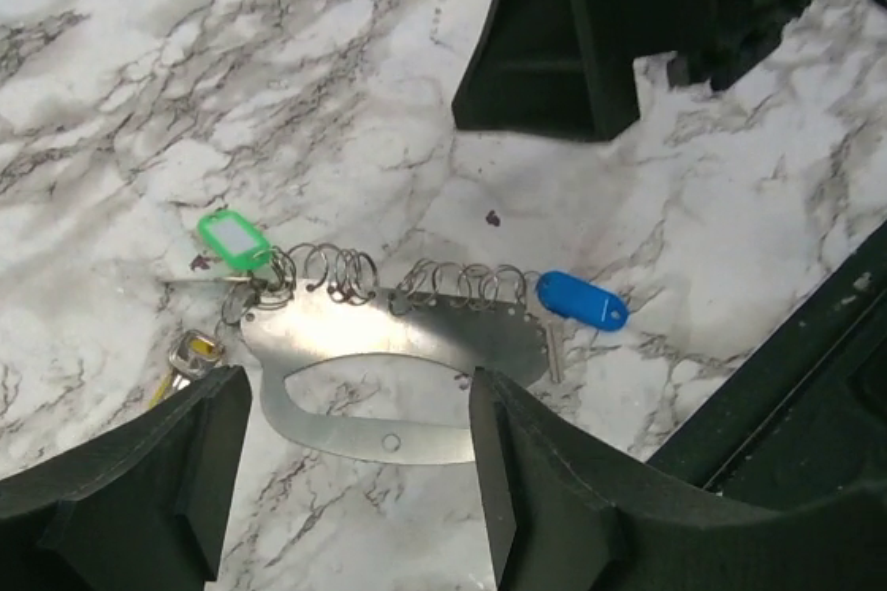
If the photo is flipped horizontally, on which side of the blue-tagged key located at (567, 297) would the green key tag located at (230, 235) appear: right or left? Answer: right
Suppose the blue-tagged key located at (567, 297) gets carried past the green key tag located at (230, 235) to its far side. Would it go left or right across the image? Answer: left
